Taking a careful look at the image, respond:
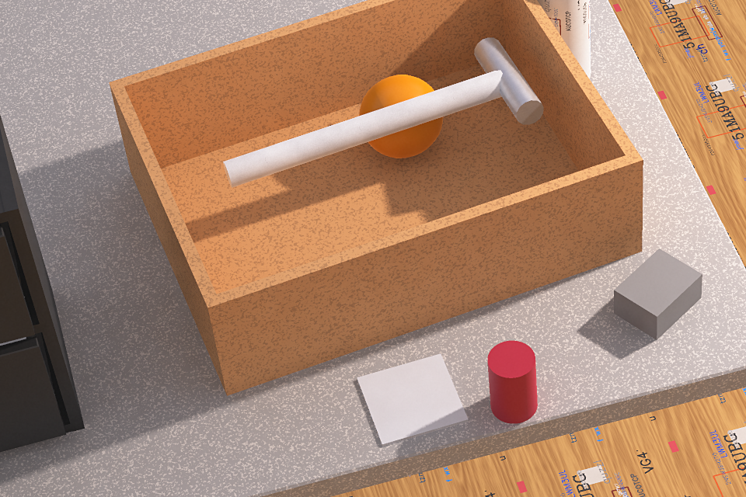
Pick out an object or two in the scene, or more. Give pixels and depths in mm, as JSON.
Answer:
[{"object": "block", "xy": [657, 293], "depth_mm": 1910}, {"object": "tile", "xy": [412, 399], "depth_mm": 1893}]

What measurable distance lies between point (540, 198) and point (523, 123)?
13.3 cm

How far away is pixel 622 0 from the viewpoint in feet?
10.84

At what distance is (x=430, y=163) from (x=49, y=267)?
1.219 ft

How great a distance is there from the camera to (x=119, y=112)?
2.02 meters

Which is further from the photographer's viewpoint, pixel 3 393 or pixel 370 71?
pixel 370 71

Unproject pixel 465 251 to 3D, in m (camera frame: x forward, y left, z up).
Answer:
(1.897, -0.081, -0.002)

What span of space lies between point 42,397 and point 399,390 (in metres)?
0.31

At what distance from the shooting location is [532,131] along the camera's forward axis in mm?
2096

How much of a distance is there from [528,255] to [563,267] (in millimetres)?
47

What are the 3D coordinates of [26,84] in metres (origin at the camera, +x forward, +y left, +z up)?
(2.204, 0.350, 0.166)

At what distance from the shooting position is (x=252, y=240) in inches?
80.02

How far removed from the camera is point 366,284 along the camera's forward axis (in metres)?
1.88

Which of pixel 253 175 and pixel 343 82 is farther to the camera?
pixel 343 82

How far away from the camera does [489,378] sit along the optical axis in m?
1.85

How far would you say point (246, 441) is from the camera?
6.171ft

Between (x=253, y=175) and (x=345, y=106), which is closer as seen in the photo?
(x=253, y=175)

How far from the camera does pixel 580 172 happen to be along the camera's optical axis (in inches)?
74.59
